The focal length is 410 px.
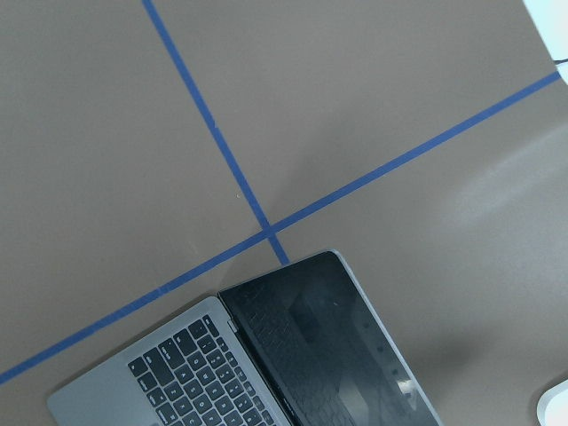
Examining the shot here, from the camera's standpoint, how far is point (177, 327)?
1.488 feet

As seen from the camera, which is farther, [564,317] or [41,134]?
[564,317]

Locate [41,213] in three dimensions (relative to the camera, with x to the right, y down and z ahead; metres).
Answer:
(-0.266, -0.001, 0.451)

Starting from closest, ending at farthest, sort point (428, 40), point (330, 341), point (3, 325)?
point (330, 341) → point (3, 325) → point (428, 40)

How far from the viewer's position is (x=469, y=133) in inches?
19.20

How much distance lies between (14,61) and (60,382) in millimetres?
357

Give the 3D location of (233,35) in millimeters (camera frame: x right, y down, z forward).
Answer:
(-57, -205, 470)

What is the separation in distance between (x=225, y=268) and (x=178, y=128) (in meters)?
0.167

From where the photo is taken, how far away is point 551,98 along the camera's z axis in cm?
49.6

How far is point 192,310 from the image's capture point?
45.5 cm

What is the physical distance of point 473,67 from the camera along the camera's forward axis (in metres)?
0.490

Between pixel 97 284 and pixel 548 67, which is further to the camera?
pixel 548 67

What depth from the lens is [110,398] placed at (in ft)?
1.465

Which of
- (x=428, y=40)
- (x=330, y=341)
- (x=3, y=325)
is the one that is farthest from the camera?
(x=428, y=40)

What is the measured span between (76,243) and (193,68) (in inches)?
9.23

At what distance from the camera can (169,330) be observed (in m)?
0.452

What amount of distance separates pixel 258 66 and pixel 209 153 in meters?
0.115

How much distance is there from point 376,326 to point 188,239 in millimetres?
245

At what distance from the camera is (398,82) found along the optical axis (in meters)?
0.483

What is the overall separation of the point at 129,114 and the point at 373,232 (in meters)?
0.307

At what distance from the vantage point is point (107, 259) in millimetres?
455

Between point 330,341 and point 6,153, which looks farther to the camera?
point 6,153

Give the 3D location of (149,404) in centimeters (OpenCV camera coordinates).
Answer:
(-14.6, 20.7, 44.8)
